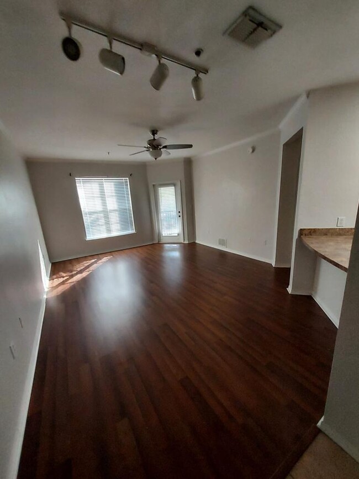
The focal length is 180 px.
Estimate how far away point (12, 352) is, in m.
1.345
